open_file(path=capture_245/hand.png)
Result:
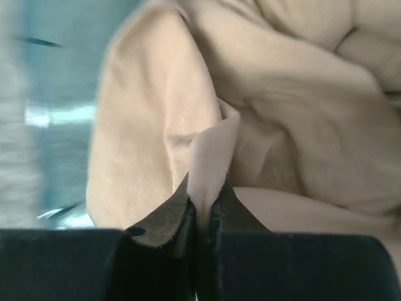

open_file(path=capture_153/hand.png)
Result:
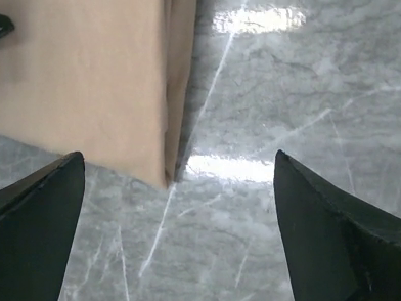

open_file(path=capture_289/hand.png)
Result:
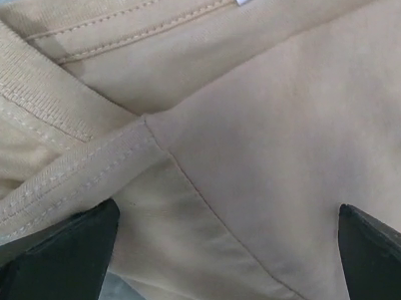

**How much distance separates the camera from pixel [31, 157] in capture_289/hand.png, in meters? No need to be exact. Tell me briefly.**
Somewhere near 0.14 m.

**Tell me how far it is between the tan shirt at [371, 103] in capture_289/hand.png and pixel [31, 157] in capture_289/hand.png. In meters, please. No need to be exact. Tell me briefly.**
Somewhere around 0.12 m.

